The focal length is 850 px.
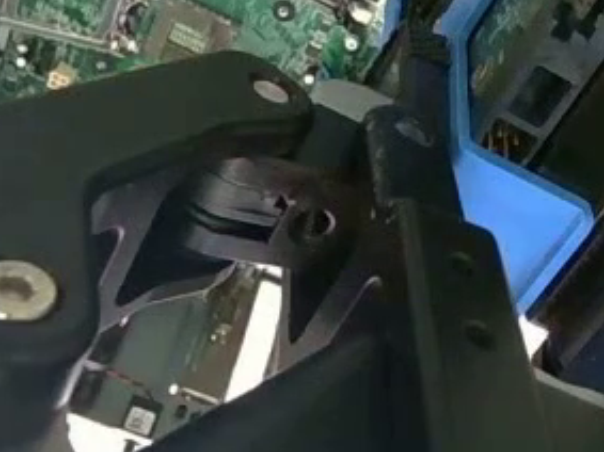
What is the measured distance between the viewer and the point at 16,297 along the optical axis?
0.230 feet

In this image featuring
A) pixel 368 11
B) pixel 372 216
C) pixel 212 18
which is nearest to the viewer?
pixel 372 216

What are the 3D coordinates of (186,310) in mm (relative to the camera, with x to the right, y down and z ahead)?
(-62, 46, 492)

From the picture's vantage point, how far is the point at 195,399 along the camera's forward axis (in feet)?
1.483

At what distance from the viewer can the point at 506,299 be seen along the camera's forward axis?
8.5 centimetres

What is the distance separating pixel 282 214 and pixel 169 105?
0.84 inches

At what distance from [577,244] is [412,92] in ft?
0.113

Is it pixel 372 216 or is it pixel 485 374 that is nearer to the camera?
pixel 485 374

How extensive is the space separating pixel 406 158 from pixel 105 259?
0.039m

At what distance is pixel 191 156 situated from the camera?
9.6 cm

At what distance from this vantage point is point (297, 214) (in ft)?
0.361

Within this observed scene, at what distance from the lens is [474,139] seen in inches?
4.93

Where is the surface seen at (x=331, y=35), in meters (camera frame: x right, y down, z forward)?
(0.016, -0.101, 0.443)

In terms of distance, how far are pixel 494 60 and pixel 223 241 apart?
2.09 inches

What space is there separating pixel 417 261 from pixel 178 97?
1.38 inches

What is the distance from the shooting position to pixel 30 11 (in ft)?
1.514

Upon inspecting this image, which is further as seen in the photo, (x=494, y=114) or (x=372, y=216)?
(x=494, y=114)

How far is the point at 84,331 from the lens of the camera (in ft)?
0.232

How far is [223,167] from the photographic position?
0.103 metres

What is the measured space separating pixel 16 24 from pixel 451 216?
0.404 metres

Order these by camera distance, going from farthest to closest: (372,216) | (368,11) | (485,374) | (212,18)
(212,18)
(368,11)
(372,216)
(485,374)

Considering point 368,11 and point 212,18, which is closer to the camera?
point 368,11

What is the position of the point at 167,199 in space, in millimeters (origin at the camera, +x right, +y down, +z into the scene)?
(-15, -3, 103)
